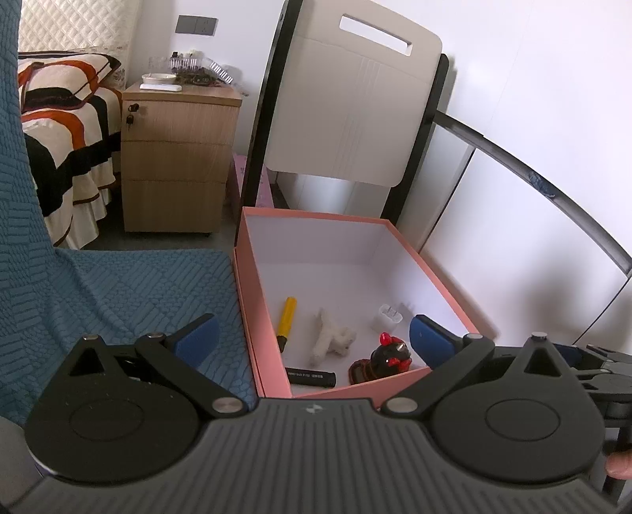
- closer one (the spot at (x=252, y=44), the spot at (x=485, y=450)): spot at (x=485, y=450)
- yellow screwdriver position in the image: (x=287, y=320)
- the white fuzzy toy camera depth (cm): 42.4
- black cylinder position in the image: (x=312, y=378)
